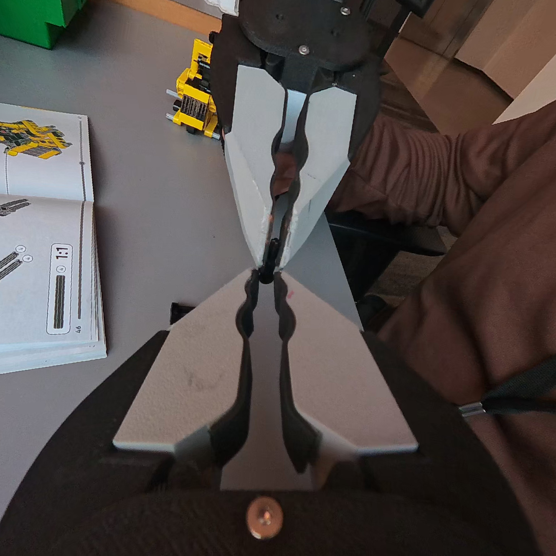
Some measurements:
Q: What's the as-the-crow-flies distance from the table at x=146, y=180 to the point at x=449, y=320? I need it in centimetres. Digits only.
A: 28.9
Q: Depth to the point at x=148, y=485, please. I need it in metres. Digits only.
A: 0.054
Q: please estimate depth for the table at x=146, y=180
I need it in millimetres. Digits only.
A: 264
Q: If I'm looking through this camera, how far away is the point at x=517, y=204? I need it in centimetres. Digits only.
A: 28.4
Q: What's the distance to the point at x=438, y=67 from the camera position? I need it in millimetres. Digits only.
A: 4815
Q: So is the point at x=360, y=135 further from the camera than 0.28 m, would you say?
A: Nope.
